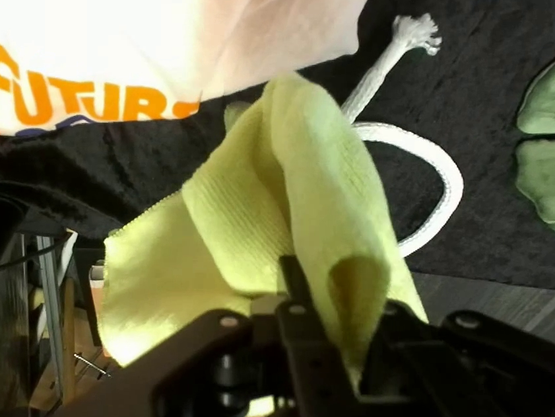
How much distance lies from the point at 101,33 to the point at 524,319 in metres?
2.269

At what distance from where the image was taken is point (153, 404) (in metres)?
0.089

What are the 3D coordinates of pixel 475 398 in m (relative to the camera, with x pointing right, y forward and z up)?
(0.035, 0.091, -0.034)

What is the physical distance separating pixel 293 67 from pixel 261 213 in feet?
0.388

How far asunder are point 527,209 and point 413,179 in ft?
0.365

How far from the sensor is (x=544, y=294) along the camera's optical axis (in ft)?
6.648

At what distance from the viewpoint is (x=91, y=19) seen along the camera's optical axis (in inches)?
8.06

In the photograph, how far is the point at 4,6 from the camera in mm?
212

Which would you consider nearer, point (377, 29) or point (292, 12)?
point (292, 12)

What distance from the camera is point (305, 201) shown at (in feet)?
0.516

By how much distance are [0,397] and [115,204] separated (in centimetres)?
135.0

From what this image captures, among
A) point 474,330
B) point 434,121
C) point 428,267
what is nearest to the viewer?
point 474,330

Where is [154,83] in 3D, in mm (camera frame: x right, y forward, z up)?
(-61, 236, 62)

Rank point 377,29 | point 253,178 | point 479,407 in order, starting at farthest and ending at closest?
point 377,29, point 253,178, point 479,407

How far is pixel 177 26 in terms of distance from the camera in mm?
213

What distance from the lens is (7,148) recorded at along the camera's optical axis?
1.105 feet

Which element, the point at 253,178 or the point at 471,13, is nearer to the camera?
the point at 253,178

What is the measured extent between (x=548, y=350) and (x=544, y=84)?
0.983 feet

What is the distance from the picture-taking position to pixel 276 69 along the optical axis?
0.256 meters

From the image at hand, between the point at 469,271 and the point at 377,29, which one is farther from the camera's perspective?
the point at 469,271

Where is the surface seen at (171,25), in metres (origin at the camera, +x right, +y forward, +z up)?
(-0.047, 0.212, 0.081)

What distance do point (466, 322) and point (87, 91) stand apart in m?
0.199

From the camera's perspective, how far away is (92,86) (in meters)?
0.232
